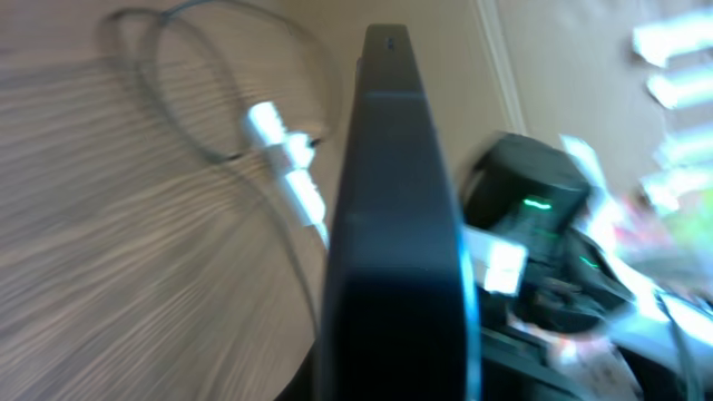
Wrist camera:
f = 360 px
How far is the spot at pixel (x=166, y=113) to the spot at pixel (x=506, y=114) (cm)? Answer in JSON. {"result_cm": 74.0}
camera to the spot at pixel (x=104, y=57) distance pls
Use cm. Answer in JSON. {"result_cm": 31.0}
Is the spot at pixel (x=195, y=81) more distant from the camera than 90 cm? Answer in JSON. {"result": false}
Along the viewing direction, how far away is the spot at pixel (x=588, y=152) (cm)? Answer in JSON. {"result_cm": 84.6}
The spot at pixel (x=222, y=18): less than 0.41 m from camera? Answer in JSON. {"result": false}
